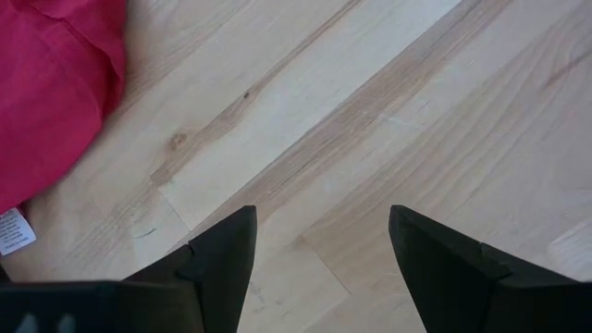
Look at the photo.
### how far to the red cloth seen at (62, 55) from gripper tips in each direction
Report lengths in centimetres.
left 15.5; up 5.9; forward 9.7

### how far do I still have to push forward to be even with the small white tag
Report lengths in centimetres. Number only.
8.7

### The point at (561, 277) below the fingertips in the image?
yes

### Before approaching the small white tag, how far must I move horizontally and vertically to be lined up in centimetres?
left 21.3; down 6.2

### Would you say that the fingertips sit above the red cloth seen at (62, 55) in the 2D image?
no

